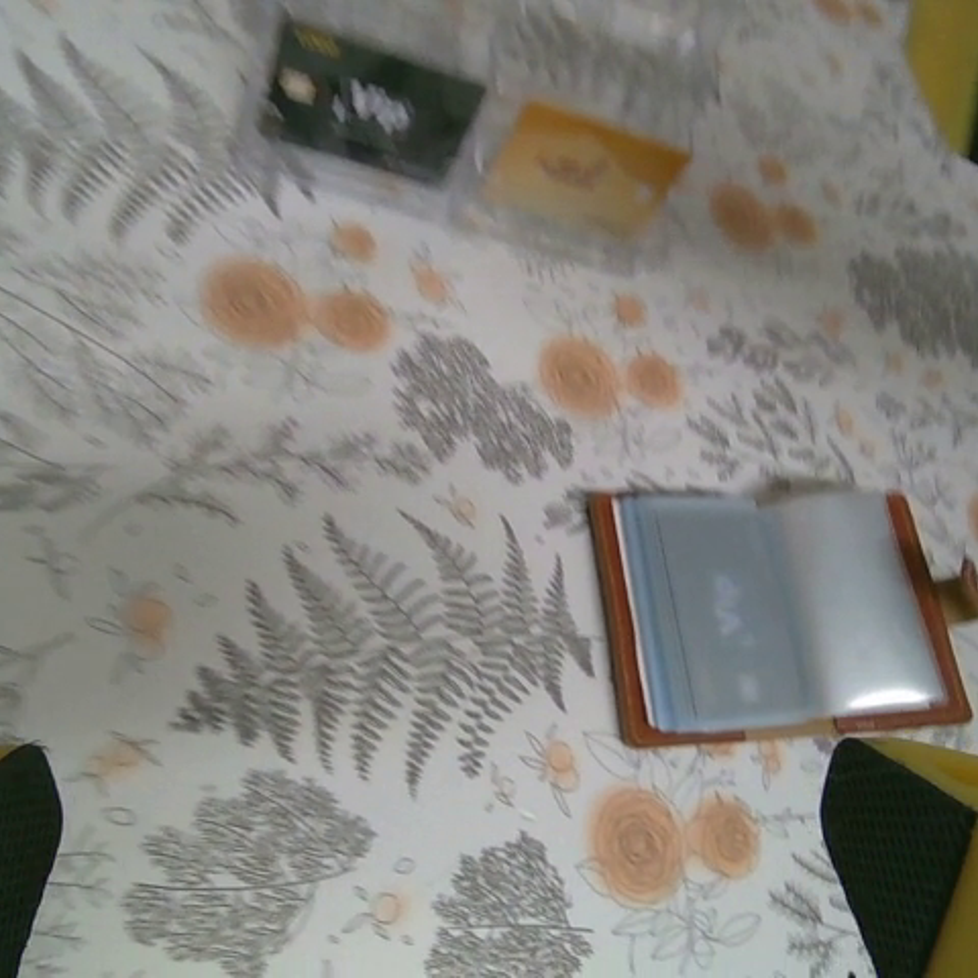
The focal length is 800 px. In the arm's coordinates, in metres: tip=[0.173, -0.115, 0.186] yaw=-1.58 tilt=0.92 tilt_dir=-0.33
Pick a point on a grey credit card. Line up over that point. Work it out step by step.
Grey credit card: at (744, 667)
Going straight down, the gripper lands at: (220, 811)
Gap right in the image ≈ 0.200 m
Gap up in the image ≈ 0.053 m
Image right, in the arm's axes = (cos(yaw), sin(yaw)) = (cos(-1.58), sin(-1.58)) = (-0.009, -1.000)
Image up, in the arm's axes = (-sin(yaw), cos(yaw)) = (1.000, -0.009)
Move = gap right × image right + gap up × image up = 0.200 × (-0.009, -1.000) + 0.053 × (1.000, -0.009) = (0.051, -0.200) m
Goal = tip + move = (0.173, -0.115) + (0.051, -0.200) = (0.224, -0.315) m
Distance to move = √(0.051² + (-0.200)²) = 0.206 m
Already lined up (within 0.02 m)? 0.206 ≥ 0.02, so no
